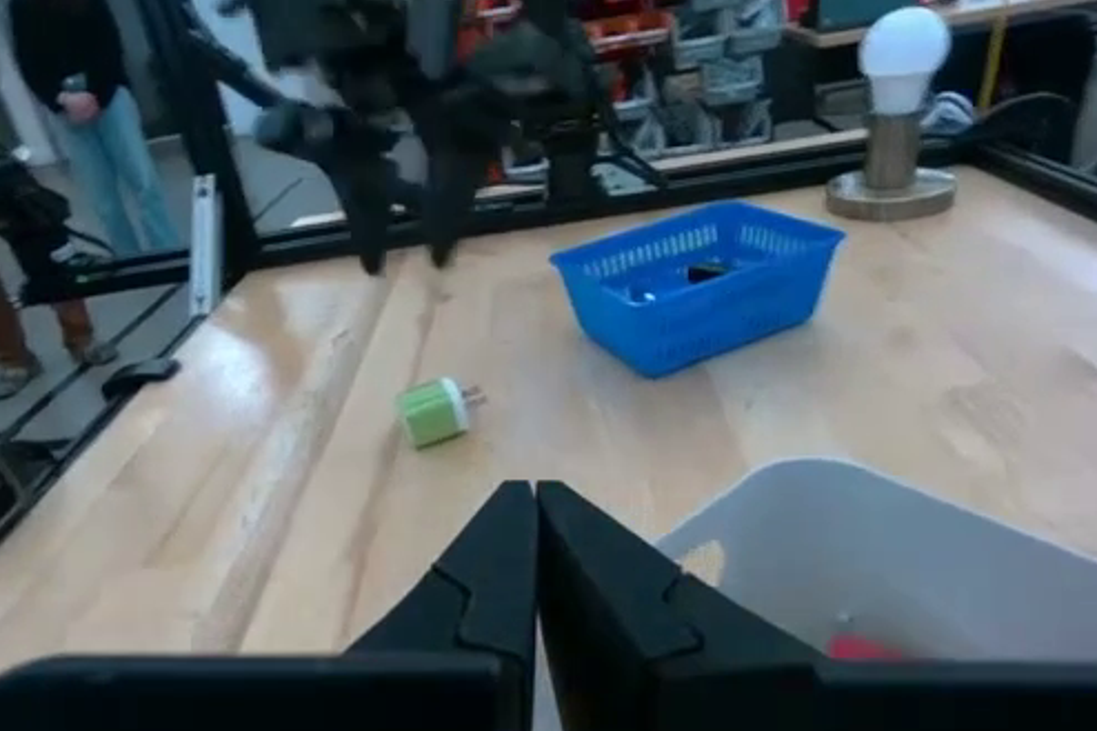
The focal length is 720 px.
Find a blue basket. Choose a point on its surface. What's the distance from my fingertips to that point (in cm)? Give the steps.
Where the fingertips would meet: pixel (531, 507), depth ≈ 10.9 cm
Blue basket: pixel (707, 287), depth ≈ 41.3 cm
Forward = object depth - fingertip depth = 41.3 - 10.9 = 30.4 cm
Right of the fingertips ≈ 13.1 cm
Down from the fingertips ≈ -7.5 cm
Total distance = √(forward² + right² + down²) = √(30.4² + 13.1² + (-7.5)²) = 33.9 cm
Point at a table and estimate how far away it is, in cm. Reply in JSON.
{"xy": [1080, 361], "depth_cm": 37.4}
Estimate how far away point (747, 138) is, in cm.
212.4
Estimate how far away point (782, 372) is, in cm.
42.0
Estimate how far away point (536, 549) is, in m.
0.080
